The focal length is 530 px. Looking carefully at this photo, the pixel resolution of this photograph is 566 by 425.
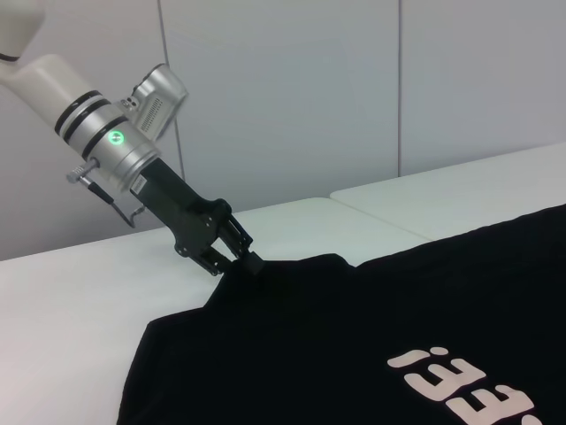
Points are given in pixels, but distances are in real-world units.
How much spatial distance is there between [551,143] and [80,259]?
3.021ft

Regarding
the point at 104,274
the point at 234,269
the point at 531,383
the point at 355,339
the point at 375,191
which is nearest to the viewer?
the point at 531,383

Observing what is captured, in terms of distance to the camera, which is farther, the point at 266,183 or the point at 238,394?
the point at 266,183

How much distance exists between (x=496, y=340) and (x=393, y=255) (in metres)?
0.186

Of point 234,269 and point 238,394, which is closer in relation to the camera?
point 238,394

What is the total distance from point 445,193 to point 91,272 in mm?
536

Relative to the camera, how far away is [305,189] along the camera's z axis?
960 millimetres

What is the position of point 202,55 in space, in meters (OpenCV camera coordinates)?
(-0.135, -0.249, 0.843)

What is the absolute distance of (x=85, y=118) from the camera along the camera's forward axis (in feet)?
1.602

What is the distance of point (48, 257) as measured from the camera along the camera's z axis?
2.319ft

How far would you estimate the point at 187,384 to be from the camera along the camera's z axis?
40.6cm

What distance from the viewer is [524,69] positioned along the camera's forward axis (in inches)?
40.36

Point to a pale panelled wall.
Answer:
(291, 89)

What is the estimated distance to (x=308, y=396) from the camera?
1.261 feet

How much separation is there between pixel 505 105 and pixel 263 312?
75.5 cm

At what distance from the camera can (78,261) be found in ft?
2.249

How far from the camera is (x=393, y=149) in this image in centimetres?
99.1

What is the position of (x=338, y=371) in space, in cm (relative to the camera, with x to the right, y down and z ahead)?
(3.8, 12.0, 41.0)
